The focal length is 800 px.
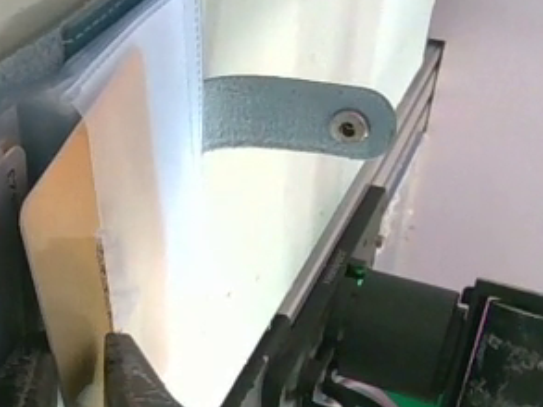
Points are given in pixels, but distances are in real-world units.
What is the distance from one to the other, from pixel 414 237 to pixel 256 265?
499 millimetres

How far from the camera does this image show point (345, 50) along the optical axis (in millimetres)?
382

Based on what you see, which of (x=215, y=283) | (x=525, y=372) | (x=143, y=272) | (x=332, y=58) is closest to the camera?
(x=143, y=272)

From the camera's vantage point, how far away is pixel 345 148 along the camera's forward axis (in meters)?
0.221

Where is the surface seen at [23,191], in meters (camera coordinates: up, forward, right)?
(0.002, 0.128, -0.041)

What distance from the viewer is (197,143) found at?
0.681 ft

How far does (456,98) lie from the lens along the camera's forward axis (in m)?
0.721

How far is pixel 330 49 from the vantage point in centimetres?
35.4

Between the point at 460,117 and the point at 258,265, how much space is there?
1.458 ft

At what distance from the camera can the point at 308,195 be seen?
0.381m

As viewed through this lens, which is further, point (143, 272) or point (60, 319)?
point (143, 272)

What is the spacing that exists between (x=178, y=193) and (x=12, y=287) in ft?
0.262

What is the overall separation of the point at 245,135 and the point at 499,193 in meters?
0.564

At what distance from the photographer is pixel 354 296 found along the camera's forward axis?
1.469ft

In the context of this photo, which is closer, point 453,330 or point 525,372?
point 525,372

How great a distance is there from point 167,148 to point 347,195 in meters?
0.303

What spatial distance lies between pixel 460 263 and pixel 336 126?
601 mm

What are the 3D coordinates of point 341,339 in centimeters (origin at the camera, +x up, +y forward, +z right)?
(-7.4, 44.5, 3.5)

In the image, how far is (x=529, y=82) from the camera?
697 millimetres

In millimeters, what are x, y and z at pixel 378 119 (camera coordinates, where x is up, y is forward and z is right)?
(21, 215, 25)

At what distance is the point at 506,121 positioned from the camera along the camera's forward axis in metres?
0.718

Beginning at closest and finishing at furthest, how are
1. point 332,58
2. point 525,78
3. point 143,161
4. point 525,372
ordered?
point 143,161
point 332,58
point 525,372
point 525,78

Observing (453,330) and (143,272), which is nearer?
(143,272)
